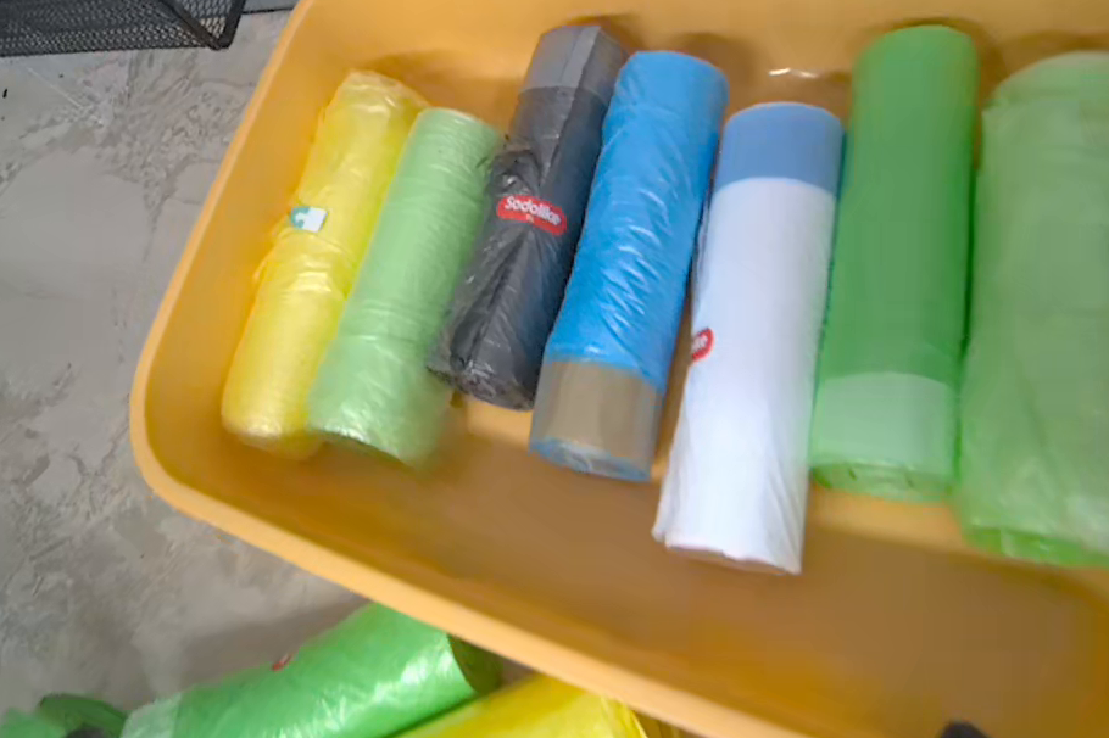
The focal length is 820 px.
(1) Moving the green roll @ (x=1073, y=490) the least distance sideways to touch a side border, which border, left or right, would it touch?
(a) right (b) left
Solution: a
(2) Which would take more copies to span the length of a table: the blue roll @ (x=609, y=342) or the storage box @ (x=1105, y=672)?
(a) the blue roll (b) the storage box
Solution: a
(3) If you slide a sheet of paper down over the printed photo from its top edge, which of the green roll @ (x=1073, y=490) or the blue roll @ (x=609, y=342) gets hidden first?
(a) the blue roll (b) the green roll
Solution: a
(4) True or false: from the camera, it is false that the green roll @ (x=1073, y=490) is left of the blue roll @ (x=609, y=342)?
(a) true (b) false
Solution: a
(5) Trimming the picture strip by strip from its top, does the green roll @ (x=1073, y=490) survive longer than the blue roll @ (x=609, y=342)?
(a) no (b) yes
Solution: b
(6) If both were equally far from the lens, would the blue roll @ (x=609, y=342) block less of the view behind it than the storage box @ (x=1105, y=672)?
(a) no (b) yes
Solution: b
